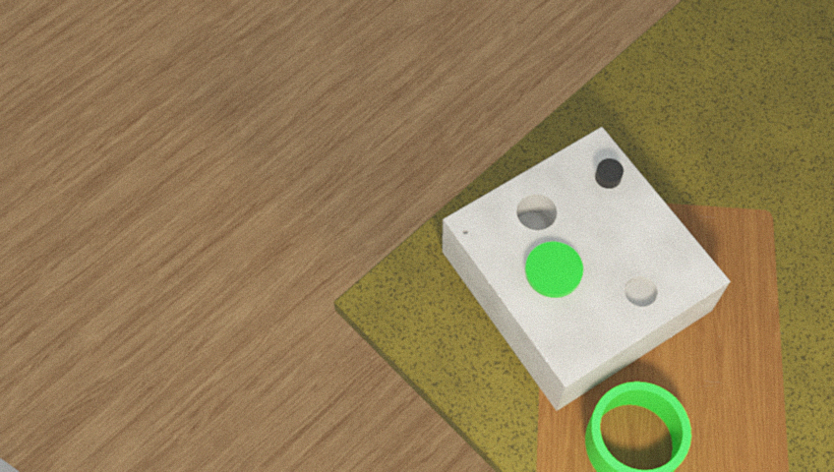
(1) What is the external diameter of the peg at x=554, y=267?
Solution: approximately 55 mm
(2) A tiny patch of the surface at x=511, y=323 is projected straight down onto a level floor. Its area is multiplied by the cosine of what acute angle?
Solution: approximately 89 deg
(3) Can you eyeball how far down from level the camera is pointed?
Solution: approximately 65 deg
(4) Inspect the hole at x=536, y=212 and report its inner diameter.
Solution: approximately 40 mm
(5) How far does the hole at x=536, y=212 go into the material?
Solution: approximately 40 mm
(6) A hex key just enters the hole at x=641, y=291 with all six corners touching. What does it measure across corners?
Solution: approximately 31 mm
